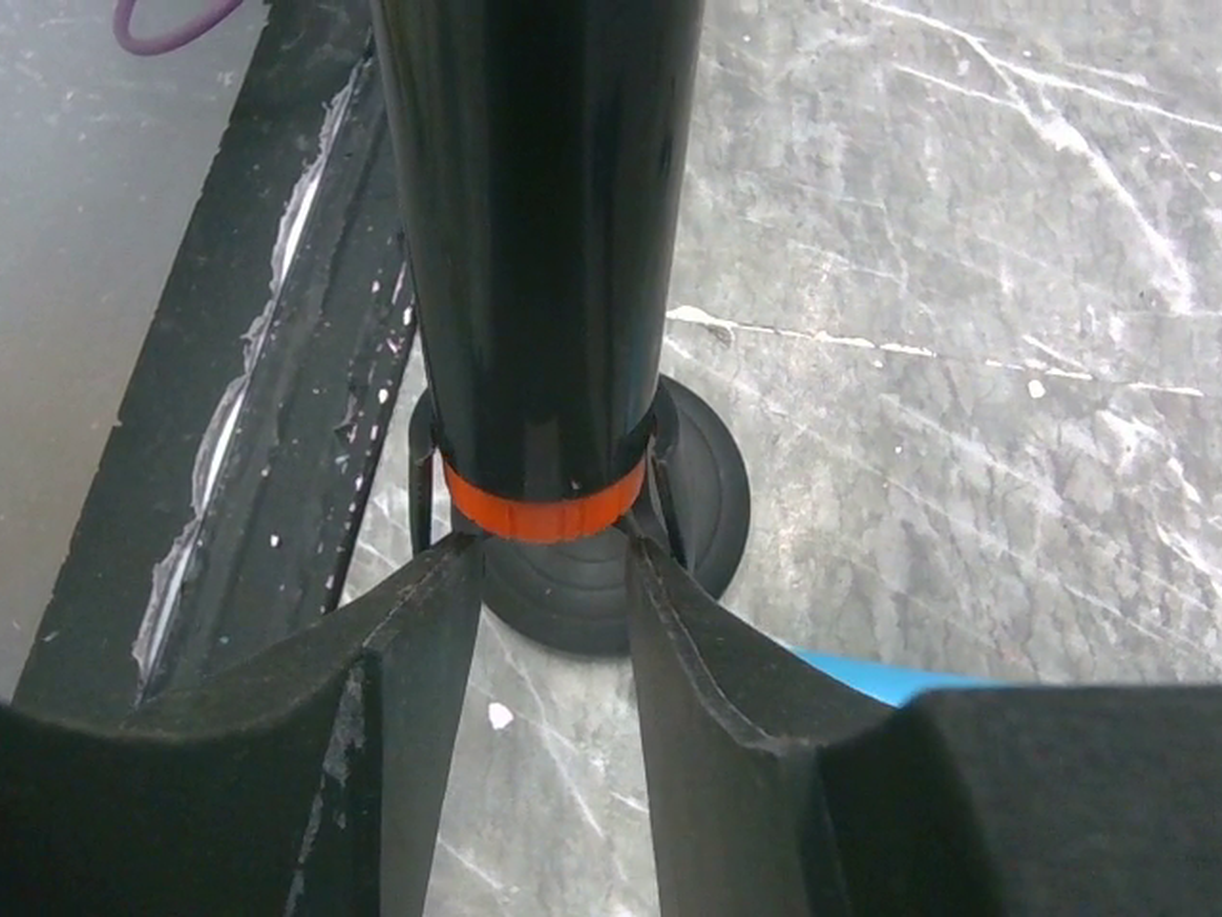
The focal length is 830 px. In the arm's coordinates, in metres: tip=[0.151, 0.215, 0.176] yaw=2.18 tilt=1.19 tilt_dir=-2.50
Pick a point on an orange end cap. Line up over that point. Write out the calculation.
Orange end cap: pixel (562, 520)
Going straight down, the gripper lands at: (542, 558)
Offset right in the picture ~ 0.006 m
Offset up in the picture ~ 0.000 m
Picture right, in the arm's axes = (cos(yaw), sin(yaw)) = (cos(2.18), sin(2.18)) = (-0.572, 0.820)
Picture up, in the arm's axes = (-sin(yaw), cos(yaw)) = (-0.820, -0.572)
Move = offset right * picture right + offset up * picture up = 0.006 * (-0.572, 0.820) + 0.000 * (-0.820, -0.572) = (-0.003, 0.005) m
Goal = tip + move = (0.151, 0.215) + (-0.003, 0.005) = (0.148, 0.220) m
Distance to move = sqrt((-0.003)**2 + 0.005**2) = 0.006 m
Lined up before moving (within 0.02 m)? 0.006 < 0.02, so yes
